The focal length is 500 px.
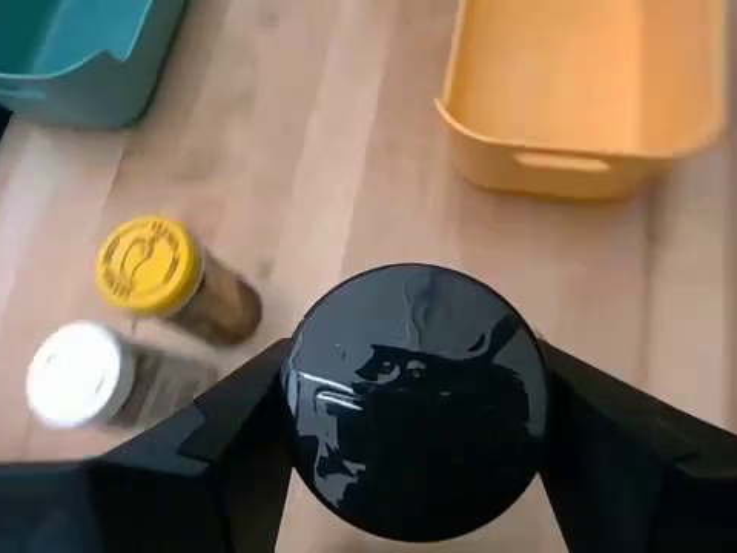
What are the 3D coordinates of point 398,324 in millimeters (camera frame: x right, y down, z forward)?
(5, 8, 81)

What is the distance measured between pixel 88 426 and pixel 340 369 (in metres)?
0.19

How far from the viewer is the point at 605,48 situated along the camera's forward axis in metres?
0.36

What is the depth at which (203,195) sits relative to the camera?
358 millimetres

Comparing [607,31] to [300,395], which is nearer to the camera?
[300,395]

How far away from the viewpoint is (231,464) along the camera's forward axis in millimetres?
65

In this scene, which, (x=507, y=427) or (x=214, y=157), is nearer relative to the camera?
(x=507, y=427)

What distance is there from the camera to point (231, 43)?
0.40m

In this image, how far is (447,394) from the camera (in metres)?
0.08

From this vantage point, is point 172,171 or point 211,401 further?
point 172,171

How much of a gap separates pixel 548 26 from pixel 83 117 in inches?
13.69

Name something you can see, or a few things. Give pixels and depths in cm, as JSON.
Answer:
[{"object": "black lid", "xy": [416, 403], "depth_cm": 7.8}]

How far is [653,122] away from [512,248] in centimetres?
12.4

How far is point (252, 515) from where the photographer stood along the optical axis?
0.243ft

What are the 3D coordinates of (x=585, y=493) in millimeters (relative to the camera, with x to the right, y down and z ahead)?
(34, 34, 77)

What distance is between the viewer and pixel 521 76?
359 millimetres

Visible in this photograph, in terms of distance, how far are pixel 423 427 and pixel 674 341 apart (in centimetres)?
28.0

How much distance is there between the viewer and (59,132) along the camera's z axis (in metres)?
0.39
